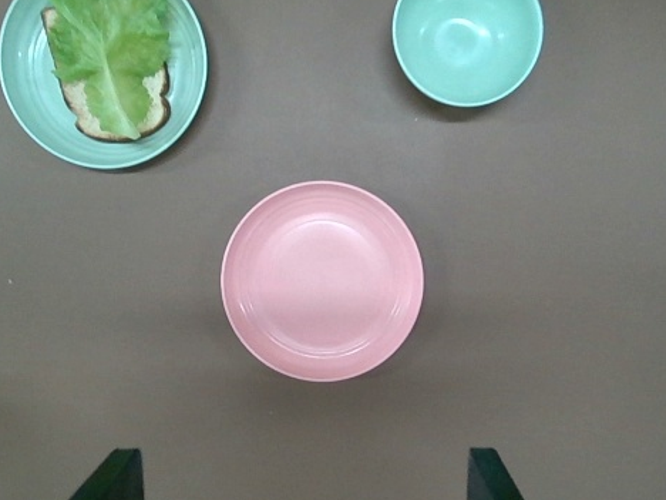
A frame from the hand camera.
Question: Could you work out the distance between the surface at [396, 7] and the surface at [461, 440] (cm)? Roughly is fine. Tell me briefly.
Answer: About 43 centimetres, straight-line.

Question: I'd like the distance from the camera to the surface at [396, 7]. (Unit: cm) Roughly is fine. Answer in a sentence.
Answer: I'd estimate 49 centimetres.

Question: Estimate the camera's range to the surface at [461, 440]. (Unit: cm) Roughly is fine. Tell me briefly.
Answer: Somewhere near 58 centimetres.

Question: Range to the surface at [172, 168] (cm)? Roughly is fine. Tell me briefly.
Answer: Roughly 56 centimetres.

